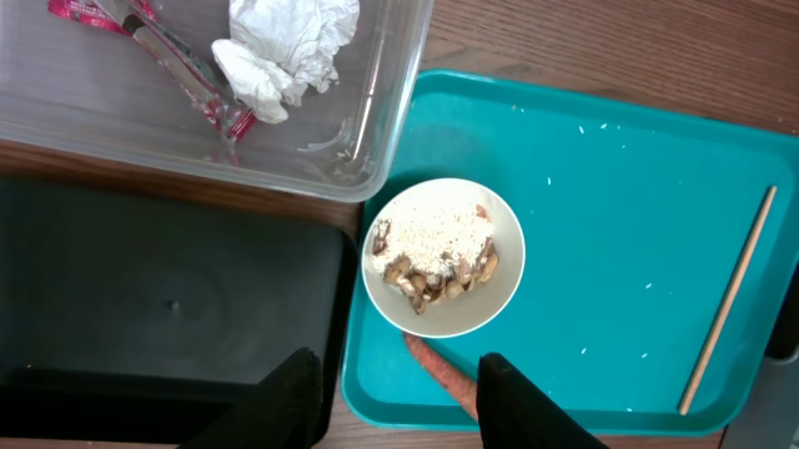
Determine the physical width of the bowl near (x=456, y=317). My estimate is 12.2 centimetres.
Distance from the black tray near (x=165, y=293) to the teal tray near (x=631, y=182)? 39.3 centimetres
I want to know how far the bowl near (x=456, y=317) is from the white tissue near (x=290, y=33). It's about 23.0 centimetres.
